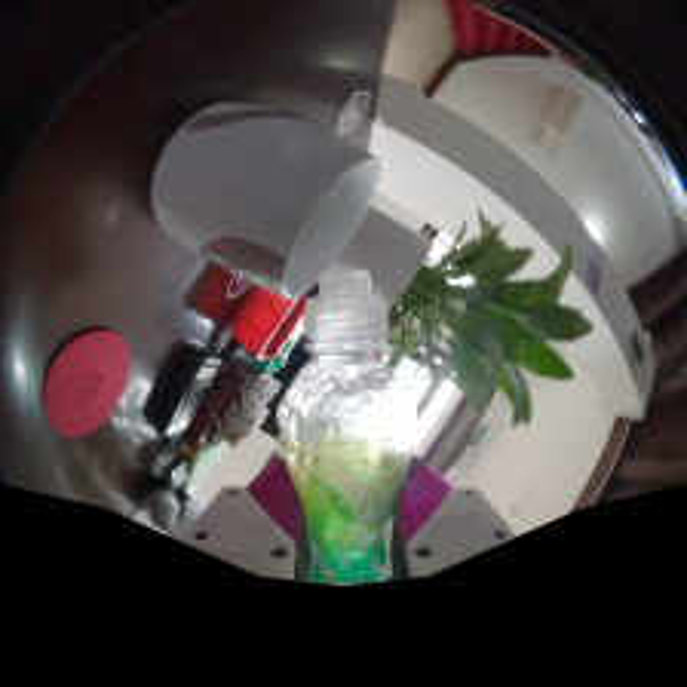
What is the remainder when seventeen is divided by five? The remainder is two.
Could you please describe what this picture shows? A gripper holds a clear bottle of yellow-green liquid close to a white cup, with a leafy plant, a flat red disc and assorted items in the surroundings.
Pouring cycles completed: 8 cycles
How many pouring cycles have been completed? 8 cycles
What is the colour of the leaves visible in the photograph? Green
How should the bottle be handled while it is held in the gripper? Grip it gently and keep it upright
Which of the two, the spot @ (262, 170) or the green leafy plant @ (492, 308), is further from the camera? The green leafy plant
